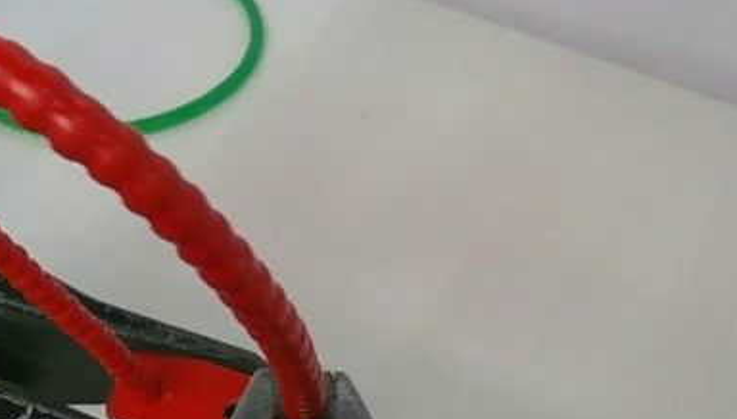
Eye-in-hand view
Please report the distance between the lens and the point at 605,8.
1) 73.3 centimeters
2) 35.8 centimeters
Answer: 1
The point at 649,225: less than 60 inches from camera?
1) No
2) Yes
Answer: 2
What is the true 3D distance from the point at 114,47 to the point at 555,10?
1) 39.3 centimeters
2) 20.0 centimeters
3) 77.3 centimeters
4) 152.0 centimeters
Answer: 1
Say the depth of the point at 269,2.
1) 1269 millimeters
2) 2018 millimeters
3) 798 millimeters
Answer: 3
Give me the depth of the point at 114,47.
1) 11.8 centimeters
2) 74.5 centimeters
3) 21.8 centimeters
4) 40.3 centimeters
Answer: 2
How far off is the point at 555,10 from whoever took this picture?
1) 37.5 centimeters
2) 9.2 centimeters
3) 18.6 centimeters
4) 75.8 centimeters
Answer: 4
